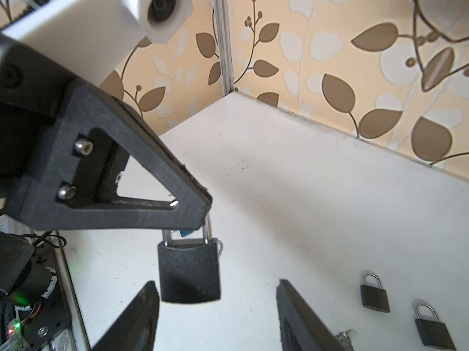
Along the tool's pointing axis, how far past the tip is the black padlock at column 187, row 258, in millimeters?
11

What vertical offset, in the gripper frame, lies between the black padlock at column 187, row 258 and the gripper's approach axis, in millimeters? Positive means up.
8

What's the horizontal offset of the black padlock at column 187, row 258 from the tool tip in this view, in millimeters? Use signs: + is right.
-14

